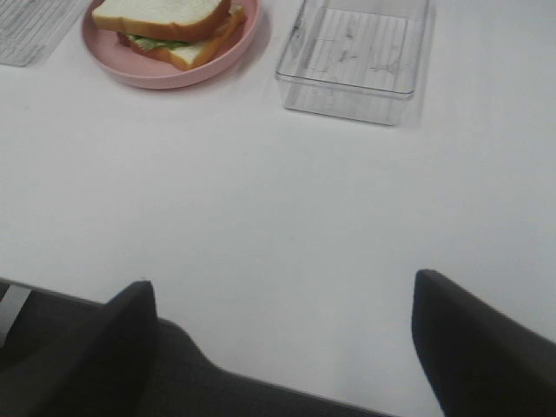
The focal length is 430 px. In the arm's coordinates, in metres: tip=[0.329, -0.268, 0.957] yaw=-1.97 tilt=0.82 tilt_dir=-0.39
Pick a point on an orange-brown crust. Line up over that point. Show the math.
Orange-brown crust: pixel (200, 30)
Going straight down, the gripper lands at: (274, 369)
Gap right in the image: about -0.079 m
Gap up in the image: about 0.337 m
Image right, in the arm's axes = (cos(yaw), sin(yaw)) = (cos(-1.97), sin(-1.97)) = (-0.389, -0.921)
Image up, in the arm's axes = (-sin(yaw), cos(yaw)) = (0.921, -0.389)
Move = gap right * image right + gap up * image up = -0.079 * (-0.389, -0.921) + 0.337 * (0.921, -0.389) = (0.341, -0.058) m
Target = tip + move = (0.329, -0.268) + (0.341, -0.058) = (0.670, -0.326) m
Length of the move = sqrt(0.341^2 + (-0.058)^2) = 0.346 m
Lined up to begin with (within 0.02 m)? 0.346 >= 0.02, so no
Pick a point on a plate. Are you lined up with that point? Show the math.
Plate: pixel (135, 69)
Going straight down, the gripper lands at: (274, 369)
Gap right in the image: about -0.154 m
Gap up in the image: about 0.314 m
Image right, in the arm's axes = (cos(yaw), sin(yaw)) = (cos(-1.97), sin(-1.97)) = (-0.389, -0.921)
Image up, in the arm's axes = (-sin(yaw), cos(yaw)) = (0.921, -0.389)
Move = gap right * image right + gap up * image up = -0.154 * (-0.389, -0.921) + 0.314 * (0.921, -0.389) = (0.349, 0.020) m
Target = tip + move = (0.329, -0.268) + (0.349, 0.020) = (0.678, -0.248) m
Length of the move = sqrt(0.349^2 + 0.020^2) = 0.350 m
Lined up (within 0.02 m)? 0.350 >= 0.02, so no
